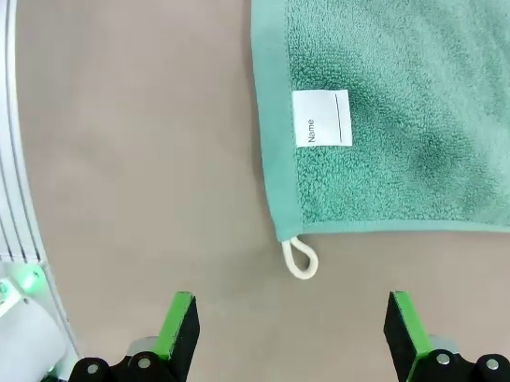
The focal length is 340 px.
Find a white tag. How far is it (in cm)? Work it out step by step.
Pixel: (321, 119)
Edge pixels: (293, 118), (349, 117)
Apparent size = √((349 - 293)² + (118 - 117)²) = 56 px
True size ≈ 3.1 cm
Distance = focal length · true size / apparent size = 340 · 3.1 / 56 = 18.8 cm
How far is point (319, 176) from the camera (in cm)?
18.9
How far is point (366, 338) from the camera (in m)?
0.239
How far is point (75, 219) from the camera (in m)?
0.202
